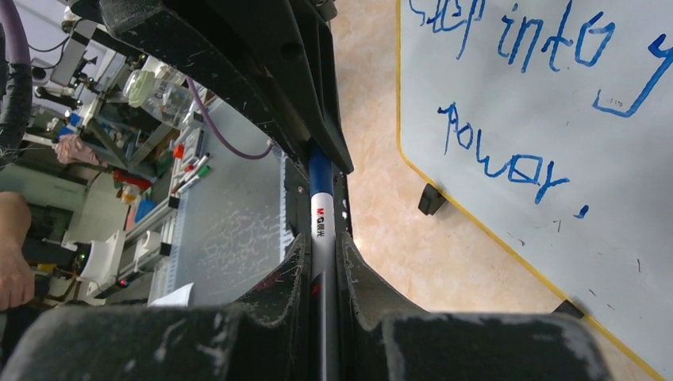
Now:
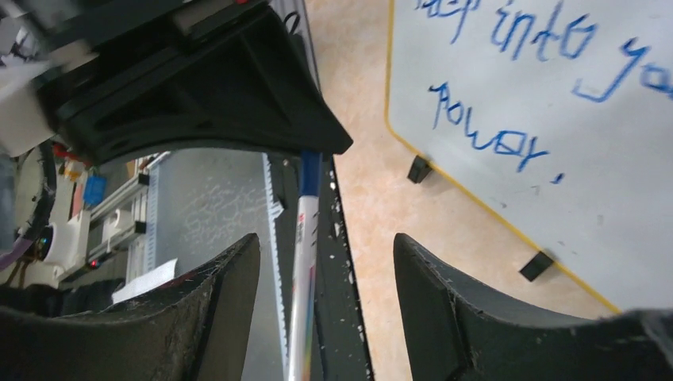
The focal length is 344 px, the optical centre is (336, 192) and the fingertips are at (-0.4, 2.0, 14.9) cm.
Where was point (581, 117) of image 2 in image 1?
[604, 136]
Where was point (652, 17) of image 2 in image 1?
out of view
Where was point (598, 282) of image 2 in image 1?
[643, 348]
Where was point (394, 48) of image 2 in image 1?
[403, 67]
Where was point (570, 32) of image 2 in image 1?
[584, 35]
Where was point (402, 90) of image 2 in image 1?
[412, 112]
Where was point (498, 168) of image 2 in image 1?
[513, 199]
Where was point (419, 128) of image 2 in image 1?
[430, 153]
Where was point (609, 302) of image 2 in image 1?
[658, 373]
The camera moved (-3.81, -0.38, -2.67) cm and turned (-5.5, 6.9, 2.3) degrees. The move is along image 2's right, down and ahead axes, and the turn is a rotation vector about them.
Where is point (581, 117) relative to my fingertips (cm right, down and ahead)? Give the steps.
Same point in image 1: (604, 136)
Lens distortion: small
Without the rotation = (604, 136) rotated by (5.5, -6.9, -2.3) degrees = (545, 98)
Parallax in x = 545 - 581 = -36 px
Pixels from centre = 545 - 336 = 209 px
Depth = (focal length * move right - pixels from centre * move ahead) / parallax = (344 * (-3.81) - 209 * (-2.67)) / (-36) = (-1310.64 - (-558.03)) / (-36) = -752.61 / (-36) = 20.9 cm
Right of the camera ≈ 15.1 cm
Down from the camera ≈ -4.7 cm
Offset = (right, down, depth) - fingertips = (15.1, -4.7, 20.9) - (-0.4, 2.0, 14.9) = (15.5, -6.7, 6.0) cm
Between the fingers? no
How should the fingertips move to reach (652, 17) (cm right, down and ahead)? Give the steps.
Same point in image 1: out of view, so can't triangulate
Depth by eye ≈ 16.1 cm
Right of the camera ≈ 14.9 cm
Down from the camera ≈ -8.3 cm
Offset = (right, down, depth) - fingertips = (14.9, -8.3, 16.1) - (-0.4, 2.0, 14.9) = (15.3, -10.3, 1.2) cm
Between the fingers? no
